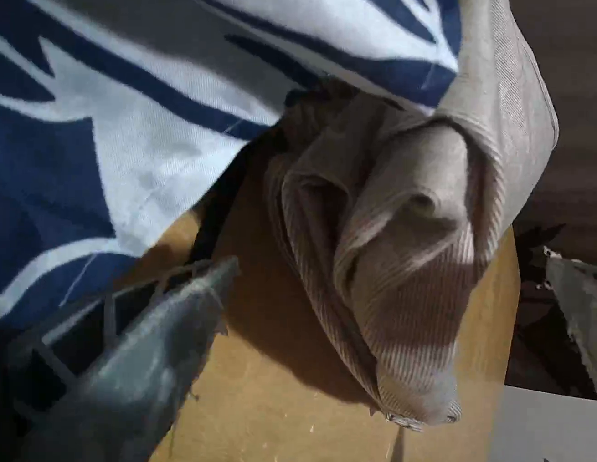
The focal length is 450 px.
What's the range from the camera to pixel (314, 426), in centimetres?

About 24.1 centimetres.

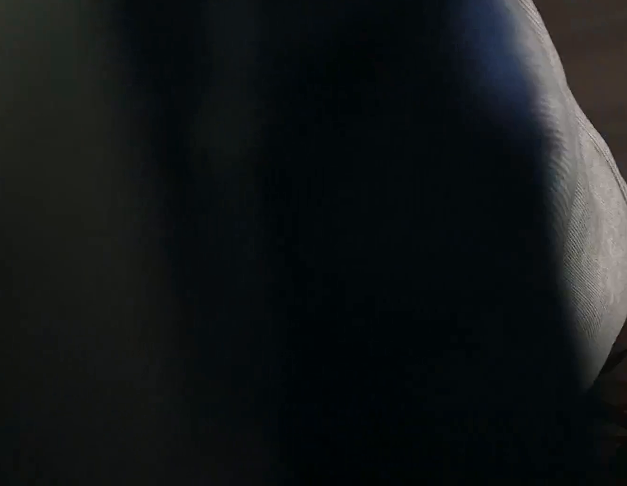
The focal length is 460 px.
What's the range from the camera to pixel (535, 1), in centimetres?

About 73.0 centimetres.

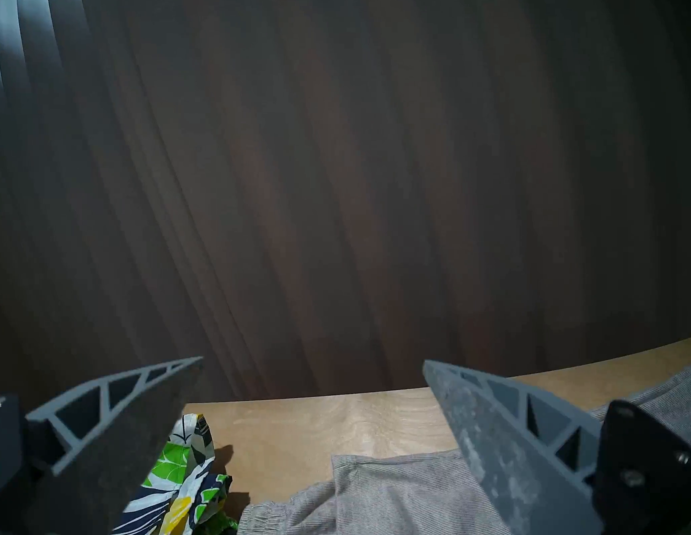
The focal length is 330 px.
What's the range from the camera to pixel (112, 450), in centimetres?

About 6.0 centimetres.

